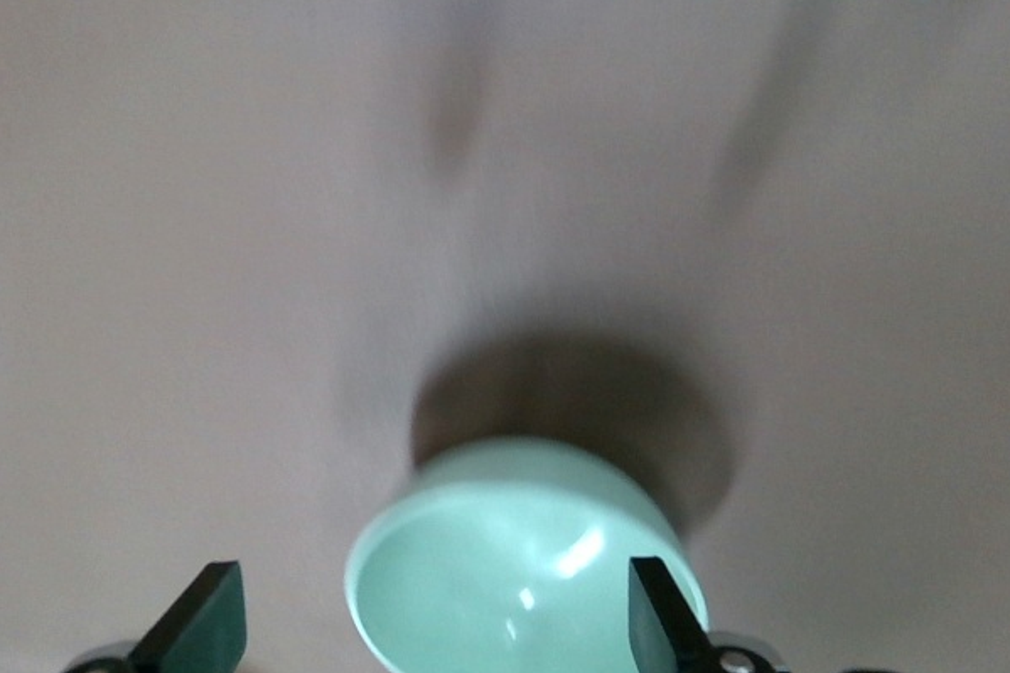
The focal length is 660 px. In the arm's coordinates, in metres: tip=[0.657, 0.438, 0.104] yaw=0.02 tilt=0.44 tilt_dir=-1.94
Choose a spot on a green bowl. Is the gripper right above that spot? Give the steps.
Green bowl: pixel (521, 597)
Where the gripper would land: (498, 351)
Offset right in the image: about 0.014 m
Offset up in the image: about -0.117 m
Image right, in the arm's axes = (cos(yaw), sin(yaw)) = (cos(0.02), sin(0.02)) = (1.000, 0.020)
Image up, in the arm's axes = (-sin(yaw), cos(yaw)) = (-0.020, 1.000)
Move = offset right * image right + offset up * image up = 0.014 * (1.000, 0.020) + (-0.117) * (-0.020, 1.000) = (0.016, -0.117) m
Goal = tip + move = (0.657, 0.438) + (0.016, -0.117) = (0.673, 0.321) m
Length of the move = sqrt(0.016^2 + (-0.117)^2) = 0.118 m
Lined up (within 0.02 m)? 0.118 >= 0.02, so no
